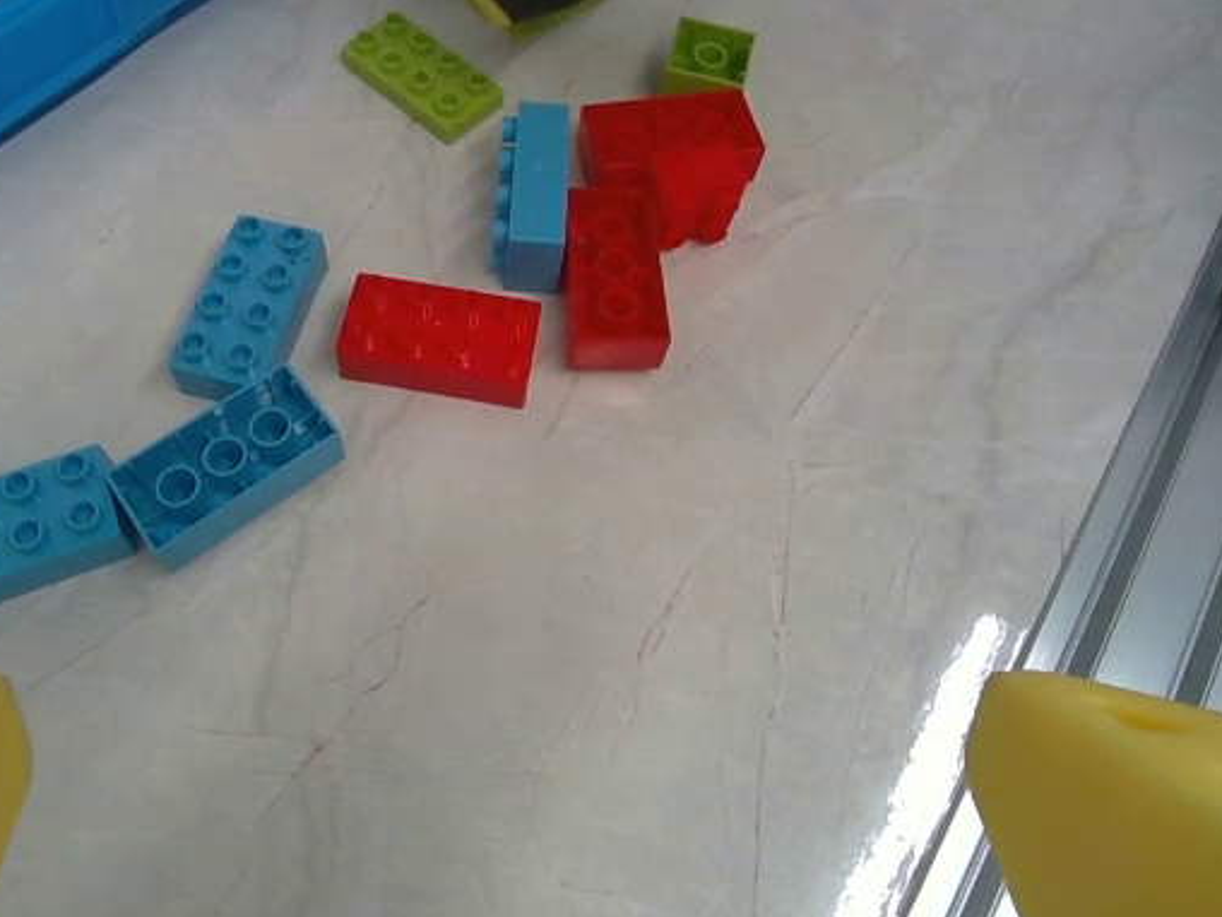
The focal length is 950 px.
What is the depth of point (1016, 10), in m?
0.43
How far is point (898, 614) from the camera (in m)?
0.29
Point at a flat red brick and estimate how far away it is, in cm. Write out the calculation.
Position in the image: (436, 338)
Edge pixels: (342, 323), (535, 355)
Apparent span = sqrt((535 - 342)**2 + (355 - 323)**2) = 196 px
Physical span ~ 6.4 cm
Distance from the camera = focal length * physical span / apparent span = 950 * 6.4 / 196 = 31.0 cm
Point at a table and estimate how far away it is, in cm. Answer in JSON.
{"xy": [696, 629], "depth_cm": 28.4}
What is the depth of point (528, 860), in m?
0.25
